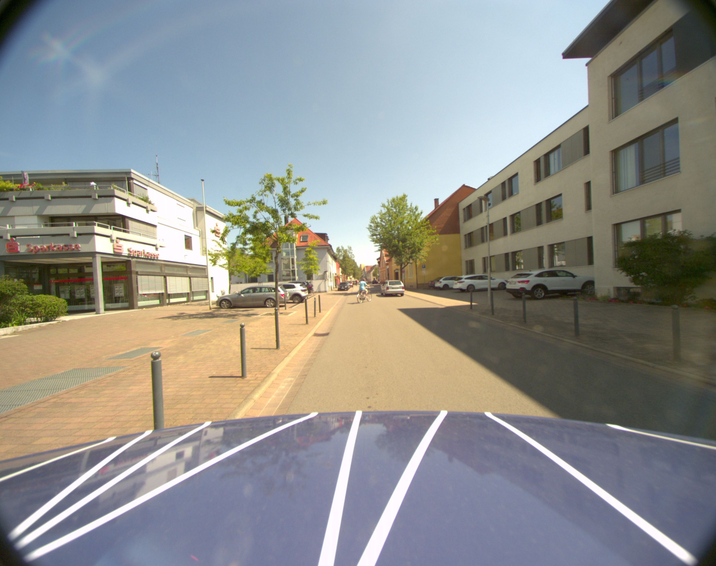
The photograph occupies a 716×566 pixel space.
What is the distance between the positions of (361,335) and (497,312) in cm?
651

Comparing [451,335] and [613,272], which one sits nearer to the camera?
[451,335]

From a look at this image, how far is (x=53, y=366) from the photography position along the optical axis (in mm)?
5488

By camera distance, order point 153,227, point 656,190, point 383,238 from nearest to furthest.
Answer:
point 656,190, point 153,227, point 383,238

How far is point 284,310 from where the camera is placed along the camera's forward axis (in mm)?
15590

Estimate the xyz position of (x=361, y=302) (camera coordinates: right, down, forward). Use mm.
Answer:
(120, 1124, 16849)

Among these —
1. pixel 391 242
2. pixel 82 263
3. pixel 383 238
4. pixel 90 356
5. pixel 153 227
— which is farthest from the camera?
pixel 383 238

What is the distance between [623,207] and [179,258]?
28.1 meters

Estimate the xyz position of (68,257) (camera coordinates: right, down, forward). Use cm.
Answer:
(-1591, -156, 1376)

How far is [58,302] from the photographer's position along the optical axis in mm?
11678

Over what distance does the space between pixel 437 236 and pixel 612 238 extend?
864 inches

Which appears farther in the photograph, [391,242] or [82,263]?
[391,242]

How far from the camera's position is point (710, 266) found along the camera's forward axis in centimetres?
729

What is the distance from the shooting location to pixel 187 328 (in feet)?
33.0

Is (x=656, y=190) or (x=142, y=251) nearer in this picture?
(x=656, y=190)

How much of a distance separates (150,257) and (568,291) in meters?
26.0

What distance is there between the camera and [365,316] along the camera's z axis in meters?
11.8

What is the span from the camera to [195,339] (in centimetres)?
797

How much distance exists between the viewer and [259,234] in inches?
486

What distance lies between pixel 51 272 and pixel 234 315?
13.1 metres

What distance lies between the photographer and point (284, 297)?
1642cm

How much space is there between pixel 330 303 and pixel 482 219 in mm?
19569

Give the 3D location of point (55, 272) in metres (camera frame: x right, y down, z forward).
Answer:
(-19.68, -0.86, 16.29)
